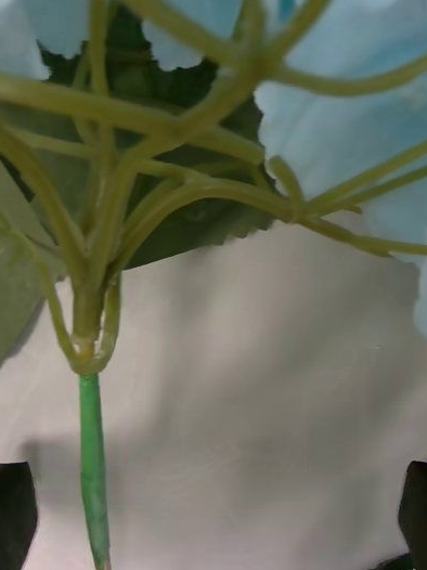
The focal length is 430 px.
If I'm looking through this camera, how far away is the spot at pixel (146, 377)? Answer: 10.8 cm.
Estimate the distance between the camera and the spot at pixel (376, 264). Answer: 10.5 cm.
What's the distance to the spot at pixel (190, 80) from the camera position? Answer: 8.7 cm.
